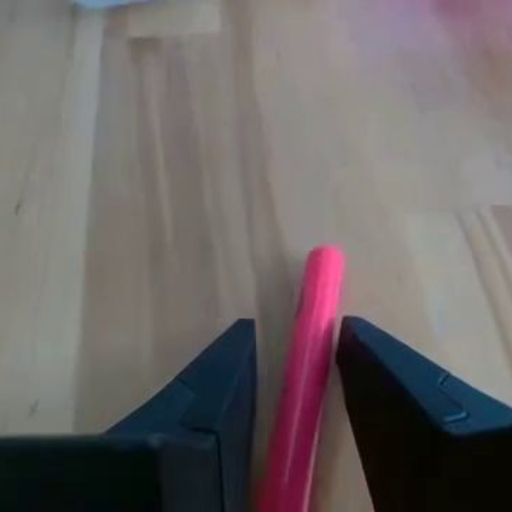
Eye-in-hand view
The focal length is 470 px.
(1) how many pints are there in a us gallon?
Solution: 8 pints
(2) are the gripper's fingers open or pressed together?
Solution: they're open, with a gap between them.
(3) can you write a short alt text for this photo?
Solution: a bright pink stick-like object sits between two dark gripper fingers above a pale tabletop.
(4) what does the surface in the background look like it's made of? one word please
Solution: wood
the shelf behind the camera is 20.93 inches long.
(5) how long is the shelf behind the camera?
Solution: it's 20.93 inches long.
